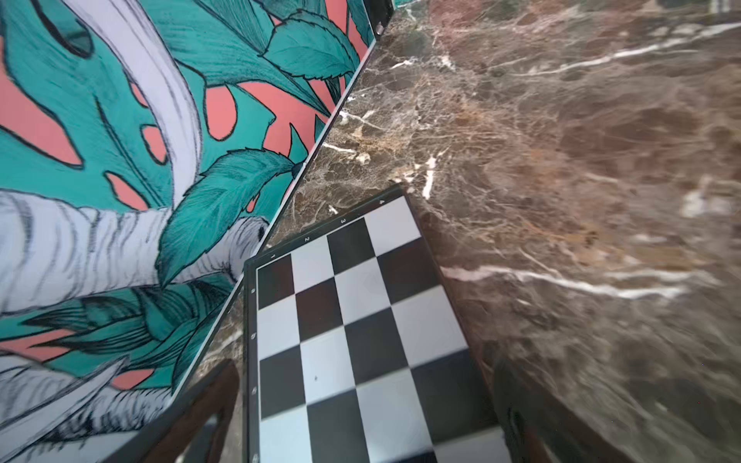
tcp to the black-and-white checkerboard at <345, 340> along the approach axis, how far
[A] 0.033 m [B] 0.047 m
B

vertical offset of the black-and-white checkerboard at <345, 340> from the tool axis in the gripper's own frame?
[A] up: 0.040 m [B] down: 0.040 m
B

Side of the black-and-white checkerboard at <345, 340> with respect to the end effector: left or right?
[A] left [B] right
A

